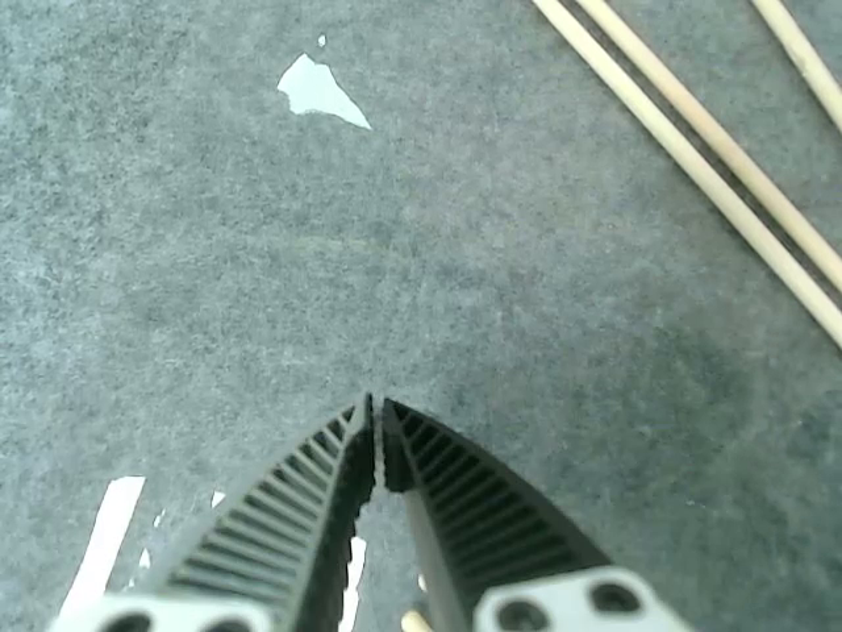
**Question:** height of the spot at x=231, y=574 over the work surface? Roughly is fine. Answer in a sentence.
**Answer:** Relative to the work surface, the height of the spot at x=231, y=574 is 9 centimetres.

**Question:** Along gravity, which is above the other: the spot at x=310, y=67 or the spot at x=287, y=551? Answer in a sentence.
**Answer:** The one that's higher is the spot at x=287, y=551.

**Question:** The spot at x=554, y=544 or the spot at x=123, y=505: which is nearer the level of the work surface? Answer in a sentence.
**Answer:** The one that's lower is the spot at x=123, y=505.

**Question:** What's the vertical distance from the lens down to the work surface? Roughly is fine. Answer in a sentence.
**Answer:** The camera is 18 centimetres above the work surface.

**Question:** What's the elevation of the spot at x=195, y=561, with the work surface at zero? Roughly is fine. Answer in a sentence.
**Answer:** The spot at x=195, y=561 is 9 centimetres above the work surface.

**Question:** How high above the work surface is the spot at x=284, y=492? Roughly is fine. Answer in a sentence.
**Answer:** Relative to the work surface, the height of the spot at x=284, y=492 is 8 centimetres.

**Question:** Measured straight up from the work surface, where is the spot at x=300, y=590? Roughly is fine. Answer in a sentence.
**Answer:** Measured up from the work surface, the spot at x=300, y=590 is at 9 centimetres.

